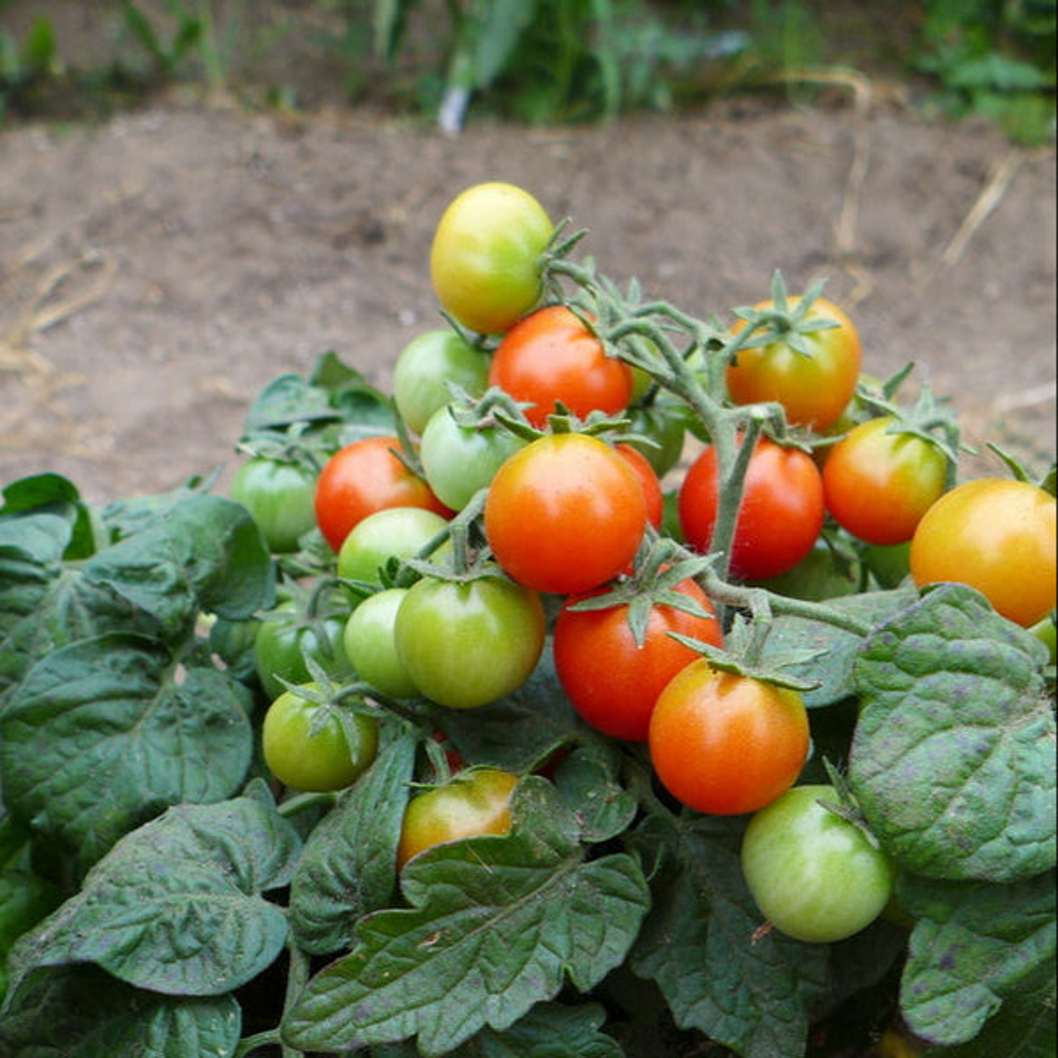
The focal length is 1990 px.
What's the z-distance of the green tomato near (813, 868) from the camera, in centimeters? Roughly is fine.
I'd estimate 38 cm.
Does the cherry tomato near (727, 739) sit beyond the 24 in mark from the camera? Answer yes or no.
no
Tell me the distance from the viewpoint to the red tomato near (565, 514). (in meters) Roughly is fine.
Its depth is about 0.38 m.
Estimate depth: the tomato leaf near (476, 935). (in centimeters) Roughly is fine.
40 cm.
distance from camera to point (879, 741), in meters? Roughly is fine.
It's about 0.37 m away.
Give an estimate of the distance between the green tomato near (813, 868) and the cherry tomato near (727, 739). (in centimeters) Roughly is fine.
About 3 cm.
